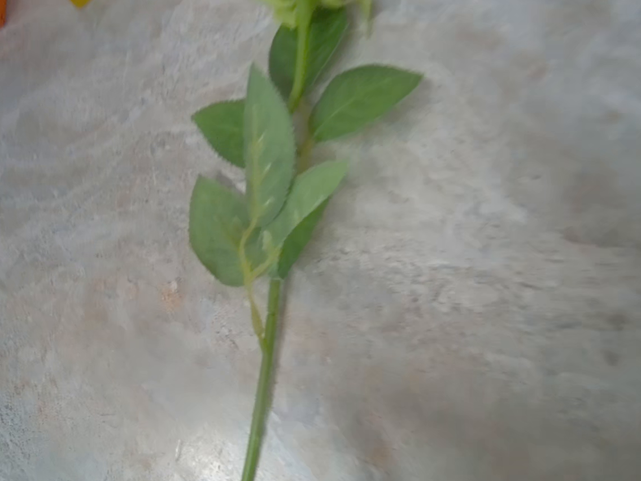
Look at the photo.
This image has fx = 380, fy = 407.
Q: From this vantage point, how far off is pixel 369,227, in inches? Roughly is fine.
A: 7 in
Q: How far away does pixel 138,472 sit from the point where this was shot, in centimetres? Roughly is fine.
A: 17 cm
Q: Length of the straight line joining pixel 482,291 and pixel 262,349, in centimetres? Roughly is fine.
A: 10 cm
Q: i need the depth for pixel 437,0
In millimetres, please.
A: 208 mm
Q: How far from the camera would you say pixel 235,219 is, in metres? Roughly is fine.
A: 0.17 m
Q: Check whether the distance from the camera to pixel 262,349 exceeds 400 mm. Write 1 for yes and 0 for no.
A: 0
